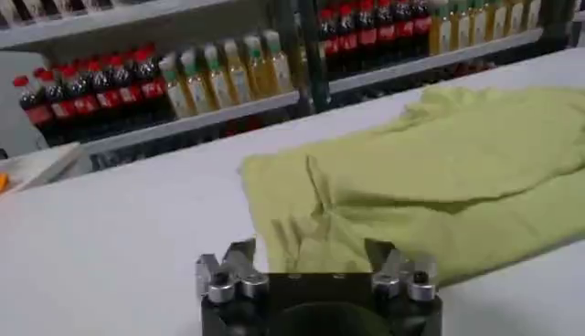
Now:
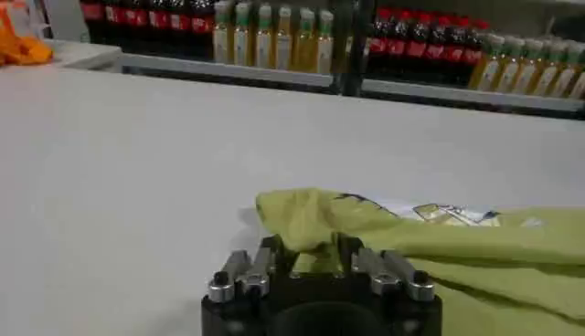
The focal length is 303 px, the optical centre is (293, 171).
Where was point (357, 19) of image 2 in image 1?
[302, 28]
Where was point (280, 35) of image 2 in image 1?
[233, 70]
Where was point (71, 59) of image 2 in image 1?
[31, 176]
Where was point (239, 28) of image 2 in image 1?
[191, 79]
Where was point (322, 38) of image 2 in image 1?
[275, 59]
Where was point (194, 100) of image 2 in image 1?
[171, 177]
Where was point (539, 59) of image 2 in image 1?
[487, 4]
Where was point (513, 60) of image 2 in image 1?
[463, 14]
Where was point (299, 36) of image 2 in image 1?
[252, 65]
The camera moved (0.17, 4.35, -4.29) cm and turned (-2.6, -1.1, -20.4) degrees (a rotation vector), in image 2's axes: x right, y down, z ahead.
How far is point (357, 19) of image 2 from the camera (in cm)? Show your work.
In image 1: (302, 28)
Lens distortion: small
With the camera's turn undone = (302, 28) rotated by (2.6, 1.1, 20.4) degrees = (361, 24)
Parallax in y = 24 - 19 = 5 px, too small to triangulate
Depth by eye: about 92.9 cm
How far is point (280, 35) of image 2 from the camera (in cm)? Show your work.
In image 1: (233, 70)
Lens distortion: small
With the camera's turn undone = (233, 70) rotated by (2.6, 1.1, 20.4) degrees = (280, 41)
Parallax in y = 41 - 35 = 6 px, too small to triangulate
Depth by eye: about 104.7 cm
